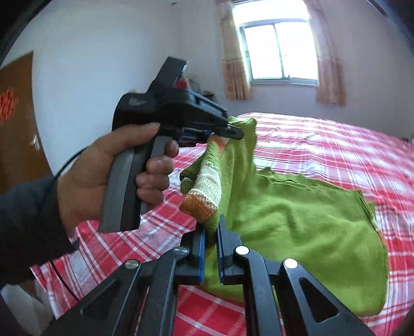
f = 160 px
the red plaid bed seen at [336, 144] depth estimate: 47.0 cm
the small green knit garment seen at [297, 222] camera range: 20.3 cm
the point at [138, 201] depth estimate: 13.7 cm
